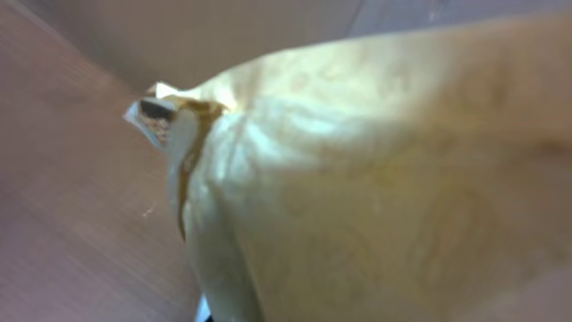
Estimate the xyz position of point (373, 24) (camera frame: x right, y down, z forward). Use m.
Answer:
(0.062, -0.093, 0.199)

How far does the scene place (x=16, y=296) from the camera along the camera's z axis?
0.667ft

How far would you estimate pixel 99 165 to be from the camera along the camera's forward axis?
284 millimetres

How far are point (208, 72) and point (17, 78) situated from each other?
0.717ft

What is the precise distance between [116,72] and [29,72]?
0.09 meters

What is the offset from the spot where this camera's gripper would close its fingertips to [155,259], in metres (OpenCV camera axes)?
(-0.109, 0.050, 0.151)

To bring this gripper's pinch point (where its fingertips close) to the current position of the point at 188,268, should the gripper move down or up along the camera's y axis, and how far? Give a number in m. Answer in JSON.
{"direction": "down", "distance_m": 0.059}

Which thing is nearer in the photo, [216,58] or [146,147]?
[216,58]

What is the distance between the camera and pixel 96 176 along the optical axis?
0.904ft

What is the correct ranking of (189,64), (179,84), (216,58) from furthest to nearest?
(179,84)
(189,64)
(216,58)

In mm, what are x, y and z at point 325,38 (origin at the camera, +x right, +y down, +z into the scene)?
(32, -92, 221)

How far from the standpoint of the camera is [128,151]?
0.993 ft

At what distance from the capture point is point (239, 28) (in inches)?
9.93

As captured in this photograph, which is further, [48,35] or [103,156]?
[48,35]

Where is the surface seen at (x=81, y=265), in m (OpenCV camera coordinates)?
(-0.159, 0.083, 0.226)

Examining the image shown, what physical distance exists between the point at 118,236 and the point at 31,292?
0.209 ft

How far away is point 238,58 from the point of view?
10.70 inches

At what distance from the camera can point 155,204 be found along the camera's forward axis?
0.904 feet

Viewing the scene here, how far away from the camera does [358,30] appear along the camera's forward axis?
8.10 inches

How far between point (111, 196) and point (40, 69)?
20.0 cm

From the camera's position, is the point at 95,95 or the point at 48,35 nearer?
the point at 95,95

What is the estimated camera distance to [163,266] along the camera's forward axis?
244 millimetres

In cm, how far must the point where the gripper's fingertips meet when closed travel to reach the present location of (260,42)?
20.8

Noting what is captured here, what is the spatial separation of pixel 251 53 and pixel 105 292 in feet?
0.75

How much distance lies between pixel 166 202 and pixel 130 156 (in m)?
0.07

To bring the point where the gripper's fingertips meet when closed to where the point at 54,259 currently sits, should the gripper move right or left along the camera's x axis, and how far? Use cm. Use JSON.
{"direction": "left", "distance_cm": 17.8}

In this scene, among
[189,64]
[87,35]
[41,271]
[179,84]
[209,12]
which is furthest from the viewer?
[87,35]
